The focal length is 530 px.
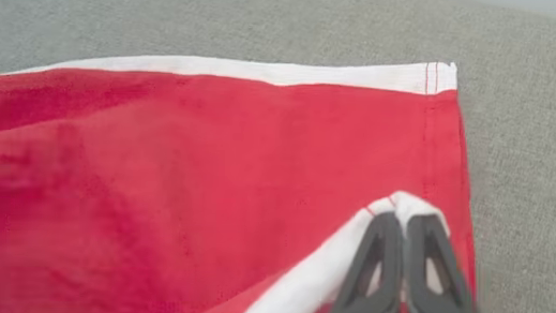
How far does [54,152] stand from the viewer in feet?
0.89

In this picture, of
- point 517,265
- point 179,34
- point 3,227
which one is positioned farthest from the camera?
point 179,34

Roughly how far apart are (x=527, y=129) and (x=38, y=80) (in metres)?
0.25

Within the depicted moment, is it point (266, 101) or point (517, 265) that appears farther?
point (266, 101)

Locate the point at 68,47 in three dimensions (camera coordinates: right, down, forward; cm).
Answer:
(-11.7, -6.2, 35.4)

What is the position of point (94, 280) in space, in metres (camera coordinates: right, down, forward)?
(-0.073, 0.051, 0.237)

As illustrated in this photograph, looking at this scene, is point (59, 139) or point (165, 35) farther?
point (165, 35)

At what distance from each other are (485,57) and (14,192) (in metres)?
0.24

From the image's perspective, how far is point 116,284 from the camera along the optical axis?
0.767ft

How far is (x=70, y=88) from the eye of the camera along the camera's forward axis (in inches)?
11.84

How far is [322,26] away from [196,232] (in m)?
0.16

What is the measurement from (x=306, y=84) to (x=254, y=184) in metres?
0.07

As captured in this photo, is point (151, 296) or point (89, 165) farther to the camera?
point (89, 165)

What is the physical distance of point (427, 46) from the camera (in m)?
0.30

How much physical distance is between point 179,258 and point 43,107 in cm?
11.5

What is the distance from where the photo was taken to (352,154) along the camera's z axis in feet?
0.83

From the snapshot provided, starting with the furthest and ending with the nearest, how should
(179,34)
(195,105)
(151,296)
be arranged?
(179,34)
(195,105)
(151,296)

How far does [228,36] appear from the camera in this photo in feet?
1.11

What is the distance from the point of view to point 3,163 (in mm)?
267

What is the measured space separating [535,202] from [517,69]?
0.310ft

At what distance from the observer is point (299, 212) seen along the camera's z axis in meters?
0.24

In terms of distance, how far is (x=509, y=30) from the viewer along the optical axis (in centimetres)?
30.9

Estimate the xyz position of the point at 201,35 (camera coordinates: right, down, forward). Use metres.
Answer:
(-0.042, -0.070, 0.341)
